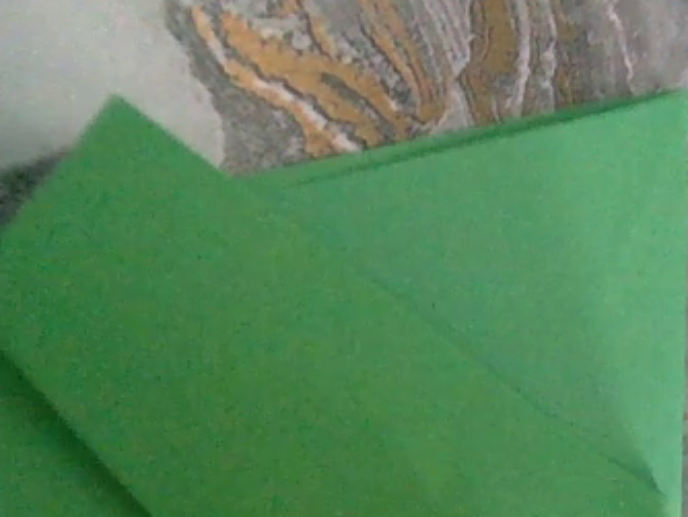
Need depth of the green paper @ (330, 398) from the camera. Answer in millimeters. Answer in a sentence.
The estimated depth of the green paper @ (330, 398) from the camera is 73 millimeters.
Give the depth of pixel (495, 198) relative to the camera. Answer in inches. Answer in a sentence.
Pixel (495, 198) appears at a camera distance of 3.2 inches.
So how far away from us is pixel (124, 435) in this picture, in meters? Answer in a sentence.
In camera coordinates, pixel (124, 435) has a depth of 0.063 meters.
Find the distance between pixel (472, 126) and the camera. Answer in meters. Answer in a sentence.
Pixel (472, 126) is at a depth of 0.080 meters.
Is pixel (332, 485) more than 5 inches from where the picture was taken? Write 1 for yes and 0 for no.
0
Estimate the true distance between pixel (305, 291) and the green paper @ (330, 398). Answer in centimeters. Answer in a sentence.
The straight-line distance between pixel (305, 291) and the green paper @ (330, 398) is 1.0 centimeters.
